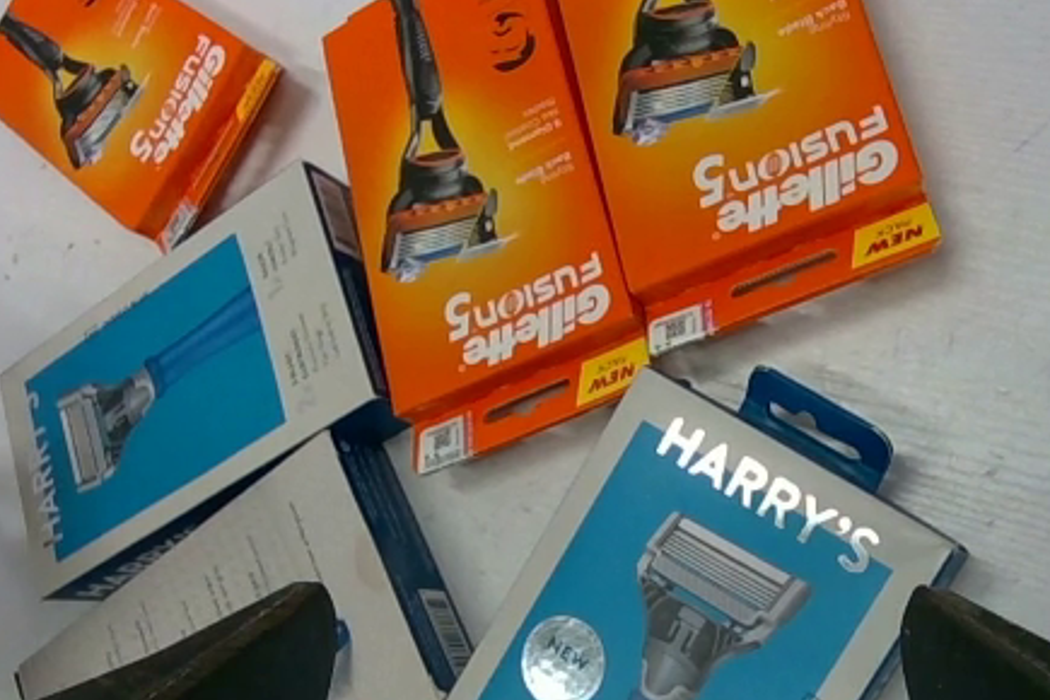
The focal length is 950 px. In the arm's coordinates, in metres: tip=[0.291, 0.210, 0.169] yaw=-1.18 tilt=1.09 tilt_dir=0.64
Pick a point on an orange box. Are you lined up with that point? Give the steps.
Orange box: at (121, 83)
Going straight down, the gripper lands at: (806, 608)
Gap right in the picture ≈ -0.319 m
Gap up in the picture ≈ 0.245 m
Picture right, in the arm's axes = (cos(yaw), sin(yaw)) = (cos(-1.18), sin(-1.18)) = (0.381, -0.925)
Picture up, in the arm's axes = (-sin(yaw), cos(yaw)) = (0.925, 0.381)
Move = gap right × picture right + gap up × picture up = -0.319 × (0.381, -0.925) + 0.245 × (0.925, 0.381) = (0.105, 0.388) m
Target = tip + move = (0.291, 0.210) + (0.105, 0.388) = (0.396, 0.598) m
Distance to move = √(0.105² + 0.388²) = 0.402 m
Lined up (within 0.02 m)? 0.402 ≥ 0.02, so no
